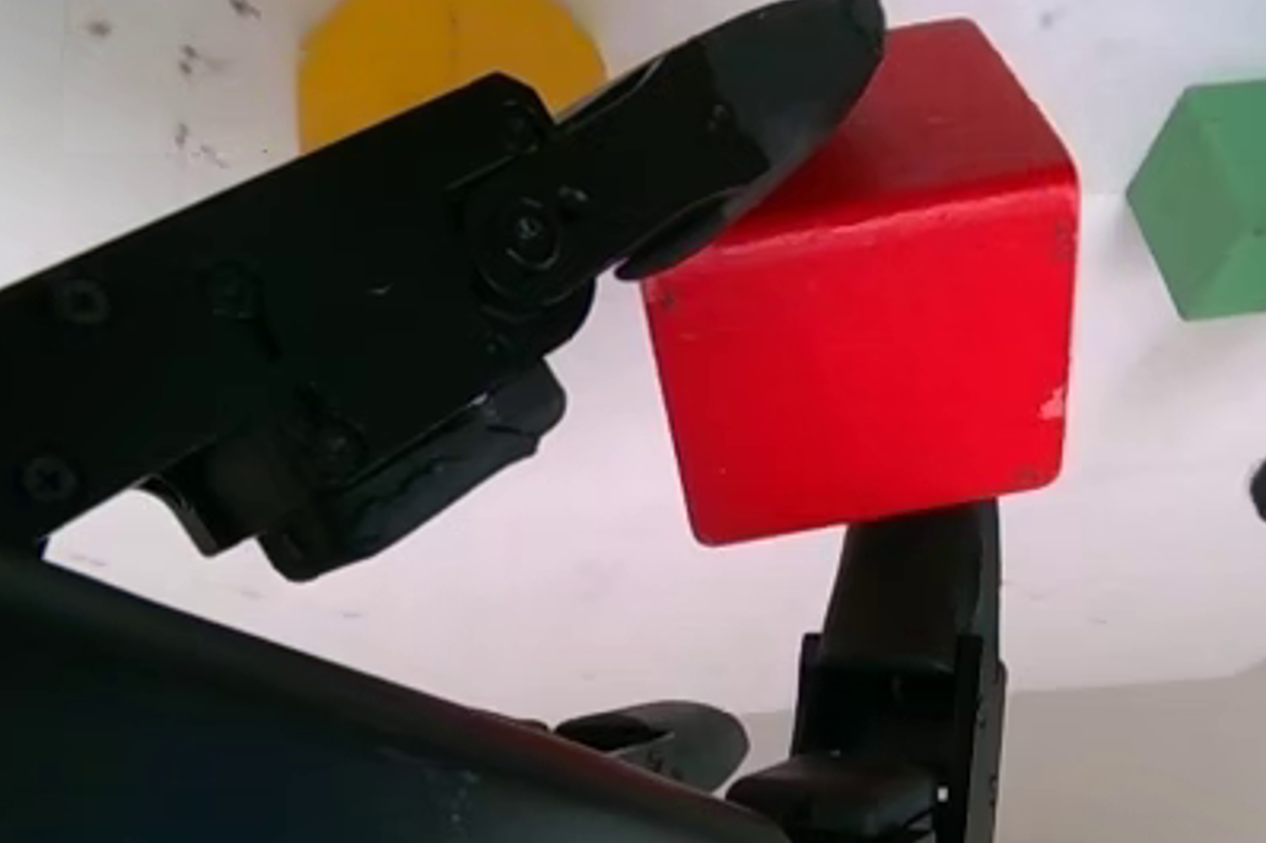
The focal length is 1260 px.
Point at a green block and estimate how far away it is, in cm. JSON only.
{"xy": [1258, 192], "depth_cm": 33.1}
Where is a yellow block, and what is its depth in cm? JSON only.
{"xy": [443, 17], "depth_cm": 23.6}
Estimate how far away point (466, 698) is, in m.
0.711
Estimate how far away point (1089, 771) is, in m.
1.383
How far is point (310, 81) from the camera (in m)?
0.272
